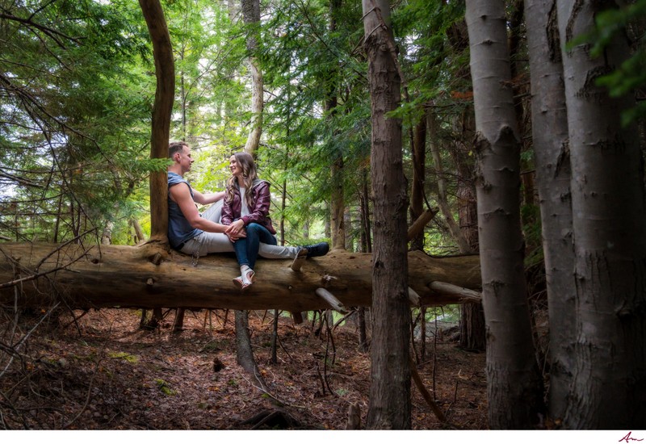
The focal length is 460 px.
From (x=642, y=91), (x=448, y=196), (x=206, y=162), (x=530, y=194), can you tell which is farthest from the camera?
(x=206, y=162)

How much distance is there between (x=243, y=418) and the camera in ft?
17.4

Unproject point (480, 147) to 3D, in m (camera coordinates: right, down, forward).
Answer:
(1.12, -0.53, 3.27)

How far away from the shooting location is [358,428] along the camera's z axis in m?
3.90

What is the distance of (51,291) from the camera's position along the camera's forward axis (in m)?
4.35

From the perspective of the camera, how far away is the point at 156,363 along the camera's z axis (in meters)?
6.71

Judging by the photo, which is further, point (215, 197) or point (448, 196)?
point (448, 196)

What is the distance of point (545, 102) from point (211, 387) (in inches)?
212

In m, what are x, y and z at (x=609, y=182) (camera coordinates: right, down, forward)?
(1.60, -0.22, 2.56)

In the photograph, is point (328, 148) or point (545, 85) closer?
point (545, 85)

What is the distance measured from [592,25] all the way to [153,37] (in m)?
4.11

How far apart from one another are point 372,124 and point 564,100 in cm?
152

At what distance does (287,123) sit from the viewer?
7527 millimetres

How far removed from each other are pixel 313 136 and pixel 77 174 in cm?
346

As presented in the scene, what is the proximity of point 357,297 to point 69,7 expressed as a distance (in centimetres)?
546

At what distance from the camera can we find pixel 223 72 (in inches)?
527

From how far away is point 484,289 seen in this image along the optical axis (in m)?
3.27

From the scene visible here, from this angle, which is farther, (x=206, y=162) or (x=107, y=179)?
(x=206, y=162)

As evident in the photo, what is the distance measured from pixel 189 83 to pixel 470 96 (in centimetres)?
1067

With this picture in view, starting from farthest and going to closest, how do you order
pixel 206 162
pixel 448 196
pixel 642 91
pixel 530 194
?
pixel 206 162 > pixel 448 196 > pixel 530 194 > pixel 642 91

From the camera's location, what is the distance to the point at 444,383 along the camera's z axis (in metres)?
7.35

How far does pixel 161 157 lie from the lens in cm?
527

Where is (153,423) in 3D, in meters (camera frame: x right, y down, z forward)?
(-1.80, 2.14, 4.84)
